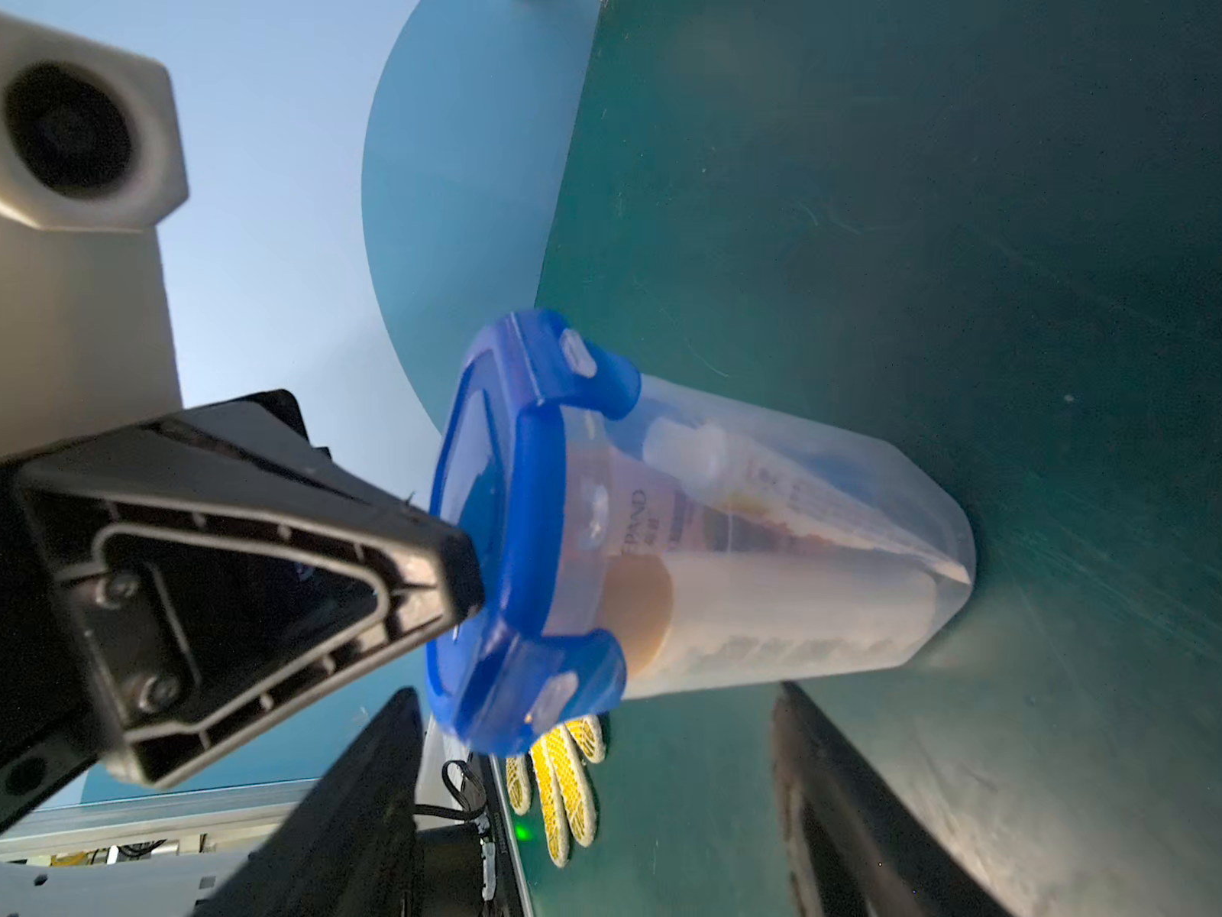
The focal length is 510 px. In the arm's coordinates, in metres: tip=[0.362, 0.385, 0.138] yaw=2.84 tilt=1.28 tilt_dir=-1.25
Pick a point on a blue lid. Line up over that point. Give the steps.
Blue lid: pixel (509, 679)
Where the gripper would land: (975, 709)
Offset right in the picture ~ -0.005 m
Offset up in the picture ~ 0.007 m
Picture right, in the arm's axes = (cos(yaw), sin(yaw)) = (cos(2.84), sin(2.84)) = (-0.955, 0.297)
Picture up, in the arm's axes = (-sin(yaw), cos(yaw)) = (-0.297, -0.955)
Move = offset right * picture right + offset up * picture up = -0.005 * (-0.955, 0.297) + 0.007 * (-0.297, -0.955) = (0.003, -0.008) m
Goal = tip + move = (0.362, 0.385) + (0.003, -0.008) = (0.365, 0.377) m
Length of the move = sqrt(0.003**2 + (-0.008)**2) = 0.009 m
Lined up to begin with (within 0.02 m)? 0.009 < 0.02, so yes
